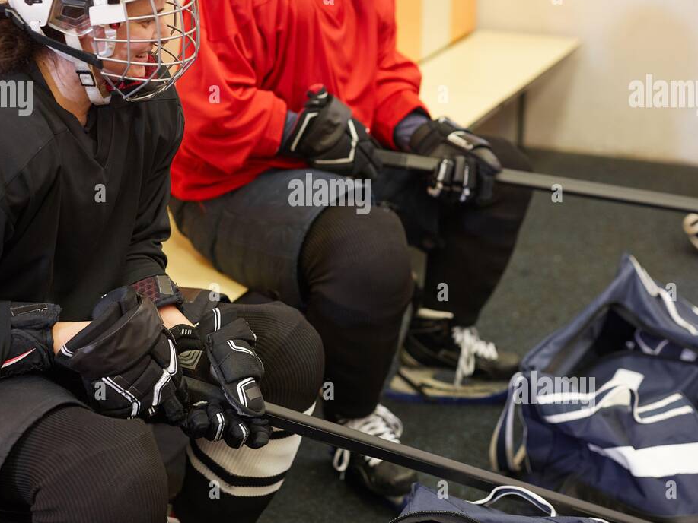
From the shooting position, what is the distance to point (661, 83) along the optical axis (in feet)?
11.6

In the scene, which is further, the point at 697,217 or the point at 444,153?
the point at 697,217

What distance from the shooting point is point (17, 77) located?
1.39m

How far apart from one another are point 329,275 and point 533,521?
0.60 m

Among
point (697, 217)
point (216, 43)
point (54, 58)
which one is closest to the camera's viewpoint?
point (54, 58)

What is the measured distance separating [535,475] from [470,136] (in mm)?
677

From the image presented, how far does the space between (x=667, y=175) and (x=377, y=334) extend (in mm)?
1901

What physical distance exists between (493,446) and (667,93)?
6.13ft

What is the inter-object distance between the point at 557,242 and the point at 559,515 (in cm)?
148

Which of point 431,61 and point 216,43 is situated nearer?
point 216,43

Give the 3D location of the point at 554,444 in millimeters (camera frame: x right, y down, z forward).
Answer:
(369, 328, 1993)

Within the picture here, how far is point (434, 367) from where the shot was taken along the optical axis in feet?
7.86

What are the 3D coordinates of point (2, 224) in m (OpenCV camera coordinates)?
(-0.42, -0.05, 1.34)

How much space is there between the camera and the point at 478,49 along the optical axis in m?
3.46

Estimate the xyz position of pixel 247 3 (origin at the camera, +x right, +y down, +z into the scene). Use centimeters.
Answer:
(-18, -46, 195)

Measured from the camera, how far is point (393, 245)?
6.27 feet

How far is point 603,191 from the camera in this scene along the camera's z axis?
2155mm

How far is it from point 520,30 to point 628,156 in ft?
1.83

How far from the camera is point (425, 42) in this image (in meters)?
3.32

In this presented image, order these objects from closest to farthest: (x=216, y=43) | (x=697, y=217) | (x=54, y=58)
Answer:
(x=54, y=58), (x=216, y=43), (x=697, y=217)

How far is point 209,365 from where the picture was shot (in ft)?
5.09

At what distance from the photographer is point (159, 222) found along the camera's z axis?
1706 mm

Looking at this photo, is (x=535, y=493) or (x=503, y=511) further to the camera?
(x=503, y=511)
